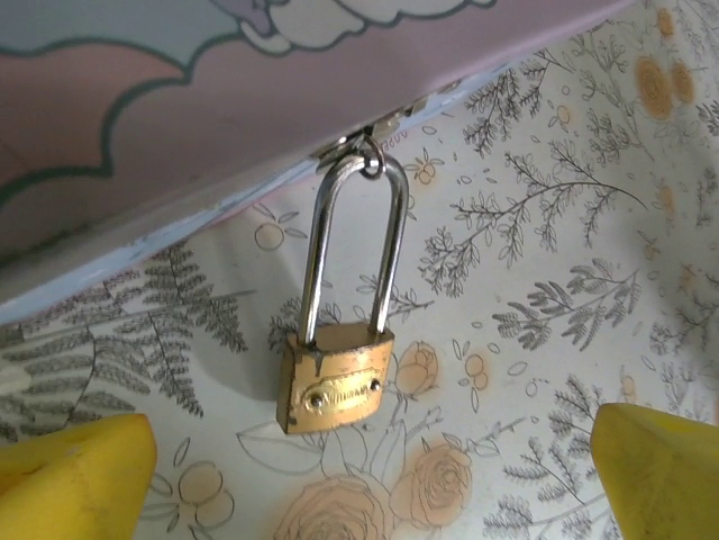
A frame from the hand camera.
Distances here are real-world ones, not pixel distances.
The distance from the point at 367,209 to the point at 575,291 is 111 millimetres.
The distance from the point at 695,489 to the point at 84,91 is 94 millimetres.
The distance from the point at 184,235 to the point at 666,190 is 264 millimetres.
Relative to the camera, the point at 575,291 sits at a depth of 196 millimetres.
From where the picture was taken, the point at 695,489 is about 65 millimetres away.
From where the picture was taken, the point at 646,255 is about 231 millimetres away.
